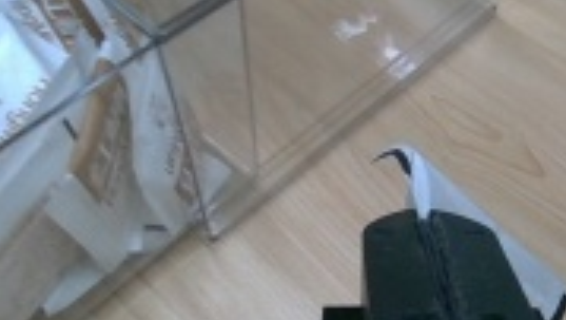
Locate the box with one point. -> (216, 20)
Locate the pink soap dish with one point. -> There isn't a pink soap dish in this view.
